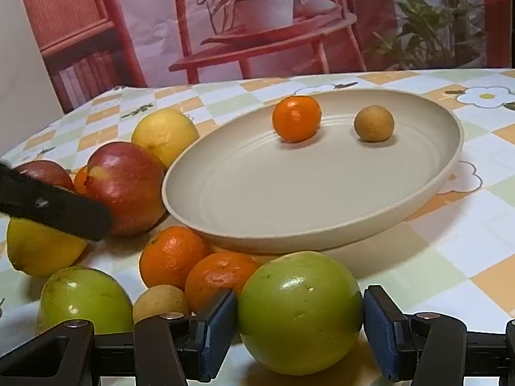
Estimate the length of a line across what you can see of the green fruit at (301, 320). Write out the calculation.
Actual span ≈ 3.9 cm
Endpoints: (285, 255), (314, 372)
Span in the image = √((314 - 285)² + (372 - 255)²) = 121 px
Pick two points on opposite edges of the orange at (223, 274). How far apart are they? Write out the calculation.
Actual span ≈ 3.5 cm
Endpoints: (185, 292), (254, 260)
Span in the image = √((254 - 185)² + (292 - 260)²) = 76 px
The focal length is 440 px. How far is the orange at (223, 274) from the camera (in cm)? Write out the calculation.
Depth = focal length × actual span / span in the image = 440 × 3.5 / 76 = 20.3 cm
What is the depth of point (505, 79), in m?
0.391
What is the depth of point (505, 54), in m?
1.175
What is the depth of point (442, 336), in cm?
8.8
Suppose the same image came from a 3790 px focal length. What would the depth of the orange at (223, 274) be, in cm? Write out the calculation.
Depth = focal length × actual span / span in the image = 3790 × 3.5 / 76 = 174.5 cm
